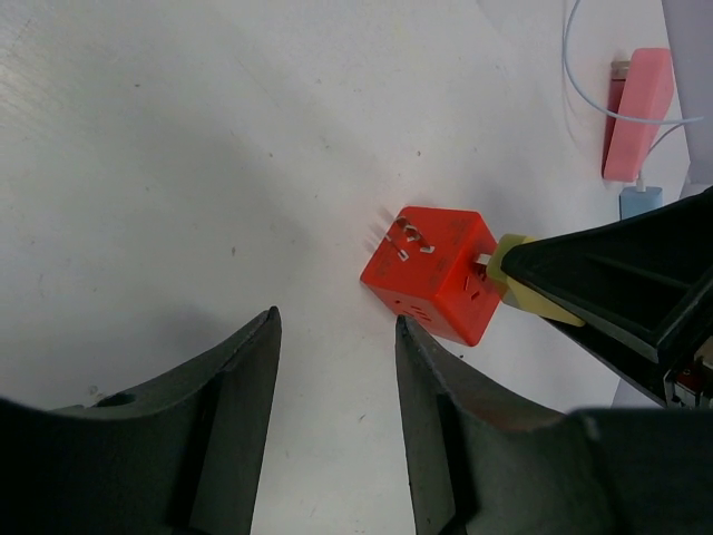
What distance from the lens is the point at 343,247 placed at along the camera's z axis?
257mm

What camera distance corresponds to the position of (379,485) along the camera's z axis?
1.043 feet

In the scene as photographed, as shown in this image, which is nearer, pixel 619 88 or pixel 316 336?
pixel 316 336

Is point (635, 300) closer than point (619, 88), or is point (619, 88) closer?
point (635, 300)

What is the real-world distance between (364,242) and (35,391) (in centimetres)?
17.6

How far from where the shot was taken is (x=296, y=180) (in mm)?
228

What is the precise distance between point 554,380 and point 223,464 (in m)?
0.495

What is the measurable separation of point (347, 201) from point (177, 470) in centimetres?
20.1

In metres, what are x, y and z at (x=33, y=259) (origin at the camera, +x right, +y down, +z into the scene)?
(-0.118, -0.004, 0.159)

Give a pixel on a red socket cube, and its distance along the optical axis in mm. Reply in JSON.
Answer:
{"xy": [435, 273], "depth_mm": 235}

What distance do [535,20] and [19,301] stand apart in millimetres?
395

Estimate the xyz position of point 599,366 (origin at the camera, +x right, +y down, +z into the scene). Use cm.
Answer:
(34.1, 13.3, 60.2)

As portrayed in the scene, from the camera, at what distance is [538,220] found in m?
0.410

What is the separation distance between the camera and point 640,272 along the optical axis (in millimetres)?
162

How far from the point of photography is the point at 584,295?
6.96 inches

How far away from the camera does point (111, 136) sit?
0.554ft

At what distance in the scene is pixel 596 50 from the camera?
43.5cm
